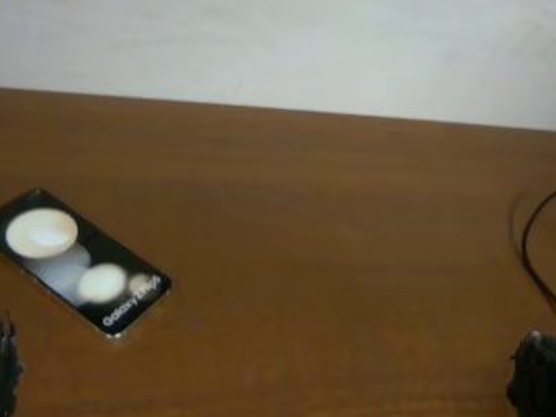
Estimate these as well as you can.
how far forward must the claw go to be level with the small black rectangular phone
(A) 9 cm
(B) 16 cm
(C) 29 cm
C
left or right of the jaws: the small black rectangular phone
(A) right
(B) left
B
